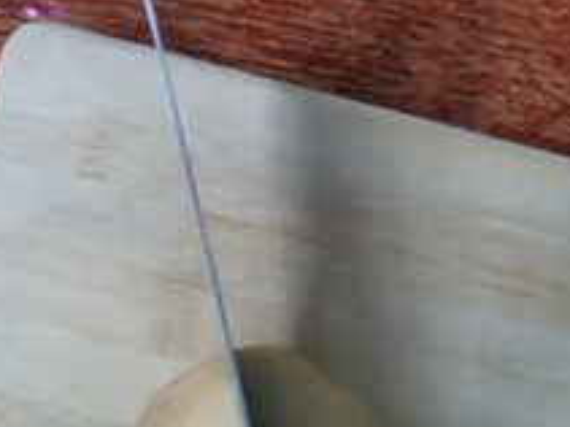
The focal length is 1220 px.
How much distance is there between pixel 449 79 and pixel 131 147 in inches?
3.52

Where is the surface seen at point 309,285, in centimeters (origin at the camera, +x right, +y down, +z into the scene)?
(0.6, 1.9, 32.1)

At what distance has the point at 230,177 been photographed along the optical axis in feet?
1.05

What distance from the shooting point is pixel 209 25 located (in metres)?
0.34

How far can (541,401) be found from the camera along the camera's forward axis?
0.32 m

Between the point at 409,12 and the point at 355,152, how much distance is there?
0.04 meters

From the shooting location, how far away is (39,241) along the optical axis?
324 millimetres

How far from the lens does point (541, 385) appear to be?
319 mm

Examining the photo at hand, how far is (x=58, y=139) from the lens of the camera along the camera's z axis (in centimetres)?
32.2

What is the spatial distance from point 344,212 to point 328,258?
0.042ft

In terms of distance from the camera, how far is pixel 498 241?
12.56 inches

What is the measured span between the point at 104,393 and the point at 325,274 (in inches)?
2.62

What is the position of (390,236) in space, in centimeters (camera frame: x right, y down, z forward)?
(2.8, 0.6, 32.0)

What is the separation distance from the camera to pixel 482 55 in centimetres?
33.4

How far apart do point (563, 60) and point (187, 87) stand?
103 mm

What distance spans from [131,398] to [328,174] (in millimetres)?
79

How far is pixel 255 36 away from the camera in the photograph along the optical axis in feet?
1.10

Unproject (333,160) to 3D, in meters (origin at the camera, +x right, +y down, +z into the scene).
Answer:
(0.013, -0.014, 0.320)
